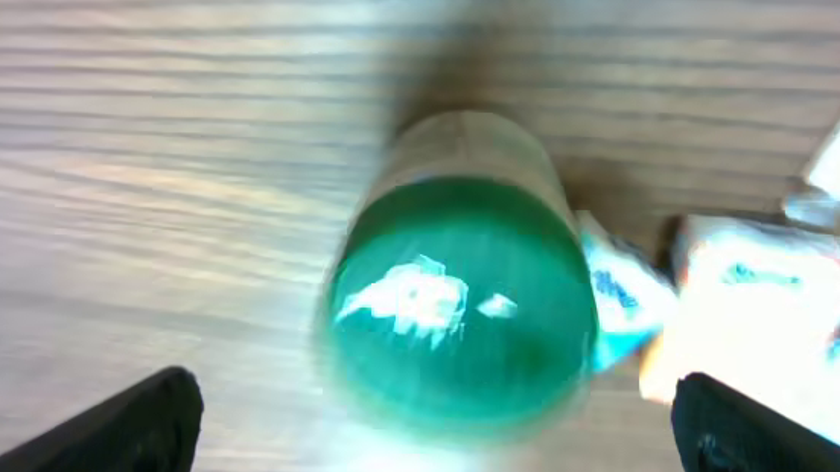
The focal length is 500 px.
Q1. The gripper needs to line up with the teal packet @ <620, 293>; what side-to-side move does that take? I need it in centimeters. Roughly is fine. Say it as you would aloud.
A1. Six centimetres to the right

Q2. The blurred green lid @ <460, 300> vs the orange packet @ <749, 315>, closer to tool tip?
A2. The blurred green lid

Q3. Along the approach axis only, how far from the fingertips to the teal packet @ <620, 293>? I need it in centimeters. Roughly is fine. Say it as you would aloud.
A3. Eight centimetres

